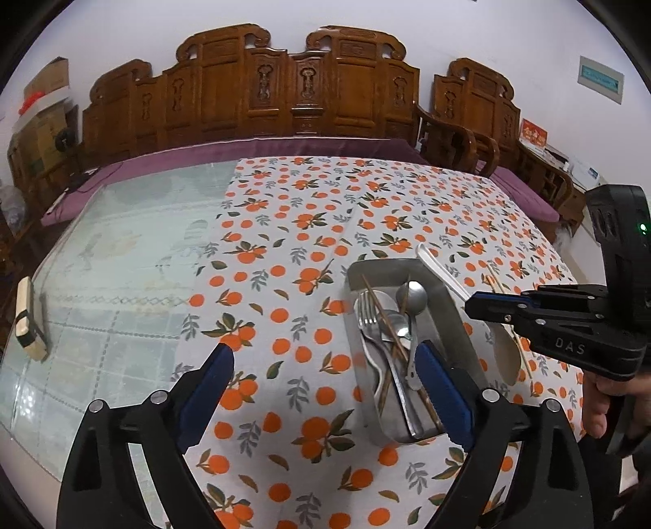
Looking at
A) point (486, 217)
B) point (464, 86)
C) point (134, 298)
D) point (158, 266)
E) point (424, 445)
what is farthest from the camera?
point (464, 86)

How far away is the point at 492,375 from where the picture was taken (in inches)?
10.03

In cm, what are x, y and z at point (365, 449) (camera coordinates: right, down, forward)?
(4.0, 17.0, 20.2)

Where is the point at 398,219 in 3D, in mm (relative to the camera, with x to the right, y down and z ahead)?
(141, -111, 461)

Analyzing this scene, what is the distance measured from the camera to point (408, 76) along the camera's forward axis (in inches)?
38.14

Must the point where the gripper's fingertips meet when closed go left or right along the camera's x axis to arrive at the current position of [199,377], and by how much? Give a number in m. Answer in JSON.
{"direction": "left", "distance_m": 0.049}

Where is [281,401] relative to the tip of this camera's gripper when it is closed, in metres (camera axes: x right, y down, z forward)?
(-0.044, 0.093, 0.101)

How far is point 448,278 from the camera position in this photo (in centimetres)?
19.0

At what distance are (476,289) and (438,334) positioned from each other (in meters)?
0.13

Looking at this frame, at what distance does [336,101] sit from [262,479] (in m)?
1.40

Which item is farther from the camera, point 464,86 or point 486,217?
point 464,86

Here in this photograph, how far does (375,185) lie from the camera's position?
1.806ft

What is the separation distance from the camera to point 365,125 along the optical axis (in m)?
1.13

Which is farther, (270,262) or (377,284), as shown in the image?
(270,262)

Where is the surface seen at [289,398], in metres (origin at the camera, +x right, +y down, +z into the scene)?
(-0.036, 0.126, 0.235)

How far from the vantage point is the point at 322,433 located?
0.695ft

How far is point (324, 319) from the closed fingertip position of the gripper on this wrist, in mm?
174

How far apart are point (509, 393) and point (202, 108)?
1558 millimetres

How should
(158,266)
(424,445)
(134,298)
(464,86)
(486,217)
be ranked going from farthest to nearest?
(464,86), (486,217), (158,266), (134,298), (424,445)

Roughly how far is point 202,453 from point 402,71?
1.58 metres

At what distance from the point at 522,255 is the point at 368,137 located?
3.378ft

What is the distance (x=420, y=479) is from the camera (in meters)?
0.18

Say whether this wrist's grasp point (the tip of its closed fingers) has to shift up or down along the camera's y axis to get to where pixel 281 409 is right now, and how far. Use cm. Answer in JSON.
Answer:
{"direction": "down", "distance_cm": 10.0}

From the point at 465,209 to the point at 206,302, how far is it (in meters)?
0.58

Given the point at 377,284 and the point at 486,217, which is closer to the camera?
the point at 377,284

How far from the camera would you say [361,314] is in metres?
0.28

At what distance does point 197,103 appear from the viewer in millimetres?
957
